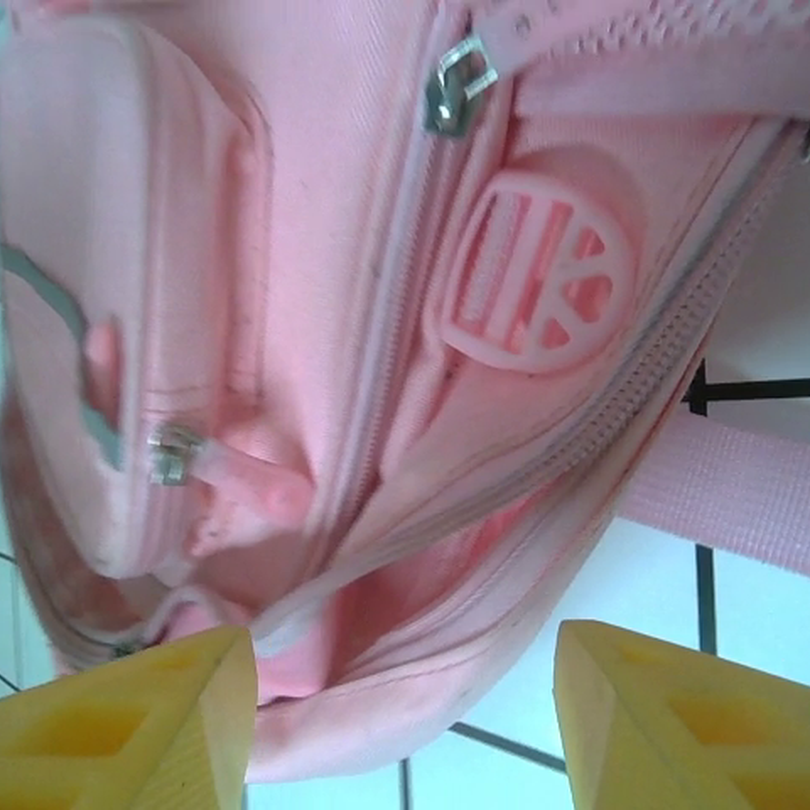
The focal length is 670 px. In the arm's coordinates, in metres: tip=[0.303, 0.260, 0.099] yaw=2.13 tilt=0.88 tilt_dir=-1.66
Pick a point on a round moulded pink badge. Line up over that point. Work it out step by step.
Round moulded pink badge: pixel (542, 270)
Spot straight below the gripper: (673, 556)
Gap right in the picture: about 0.000 m
Gap up in the picture: about 0.060 m
Picture right, in the arm's axes = (cos(yaw), sin(yaw)) = (cos(2.13), sin(2.13)) = (-0.531, 0.848)
Picture up, in the arm's axes = (-sin(yaw), cos(yaw)) = (-0.848, -0.531)
Move = gap right * picture right + gap up * picture up = 0.000 * (-0.531, 0.848) + 0.060 * (-0.848, -0.531) = (-0.051, -0.032) m
New position = tip + move = (0.303, 0.260) + (-0.051, -0.032) = (0.252, 0.228) m
Length of the move = sqrt((-0.051)^2 + (-0.032)^2) = 0.060 m
Lined up to begin with (within 0.02 m)? 0.060 >= 0.02, so no
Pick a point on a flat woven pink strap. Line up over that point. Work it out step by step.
Flat woven pink strap: pixel (795, 490)
Spot straight below the gripper: (673, 556)
Gap right in the picture: about 0.026 m
Gap up in the picture: about 0.017 m
Picture right, in the arm's axes = (cos(yaw), sin(yaw)) = (cos(2.13), sin(2.13)) = (-0.531, 0.848)
Picture up, in the arm's axes = (-sin(yaw), cos(yaw)) = (-0.848, -0.531)
Move = gap right * picture right + gap up * picture up = 0.026 * (-0.531, 0.848) + 0.017 * (-0.848, -0.531) = (-0.028, 0.013) m
New position = tip + move = (0.303, 0.260) + (-0.028, 0.013) = (0.275, 0.273) m
Length of the move = sqrt((-0.028)^2 + 0.013^2) = 0.031 m
Lined up to begin with (within 0.02 m)? 0.031 >= 0.02, so no
